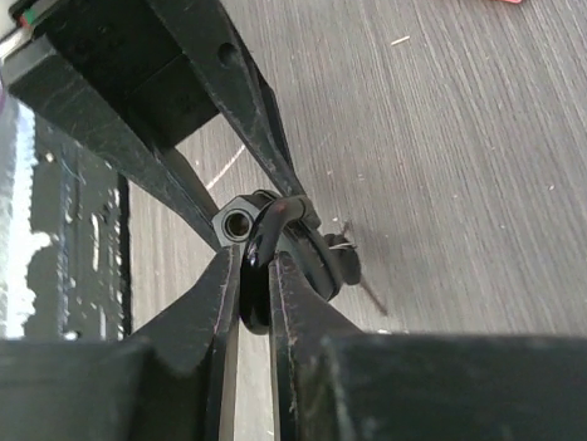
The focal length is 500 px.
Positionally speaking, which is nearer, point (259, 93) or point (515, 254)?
point (259, 93)

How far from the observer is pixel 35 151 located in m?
0.47

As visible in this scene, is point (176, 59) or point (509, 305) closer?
point (176, 59)

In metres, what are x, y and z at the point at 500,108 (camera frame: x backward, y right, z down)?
(-0.318, 0.131, -0.071)

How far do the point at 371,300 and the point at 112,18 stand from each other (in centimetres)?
22.4

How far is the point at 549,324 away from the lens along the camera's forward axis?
27.9 cm

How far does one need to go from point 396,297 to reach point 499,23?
19.5 centimetres

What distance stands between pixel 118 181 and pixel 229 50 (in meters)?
0.28

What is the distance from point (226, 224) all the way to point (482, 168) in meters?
0.19

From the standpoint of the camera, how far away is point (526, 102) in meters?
0.31

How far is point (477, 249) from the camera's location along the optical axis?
302 mm

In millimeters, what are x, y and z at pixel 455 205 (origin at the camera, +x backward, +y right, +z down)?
(-313, 100, -10)

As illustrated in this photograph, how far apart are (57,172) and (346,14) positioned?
295 mm

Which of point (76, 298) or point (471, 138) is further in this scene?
point (76, 298)

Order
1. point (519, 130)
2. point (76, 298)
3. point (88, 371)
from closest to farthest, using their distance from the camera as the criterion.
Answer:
point (88, 371) → point (519, 130) → point (76, 298)

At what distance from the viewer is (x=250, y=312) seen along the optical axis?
13.0 cm

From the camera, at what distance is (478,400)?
33mm

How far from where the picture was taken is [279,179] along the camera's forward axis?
0.646 feet

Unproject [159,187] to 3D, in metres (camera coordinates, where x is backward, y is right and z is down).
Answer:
(-0.189, -0.052, -0.013)

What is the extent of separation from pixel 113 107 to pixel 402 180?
20.7cm

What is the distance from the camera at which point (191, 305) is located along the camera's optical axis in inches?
3.82

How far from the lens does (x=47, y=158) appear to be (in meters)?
0.46

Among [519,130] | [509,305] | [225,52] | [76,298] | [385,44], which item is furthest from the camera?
[76,298]
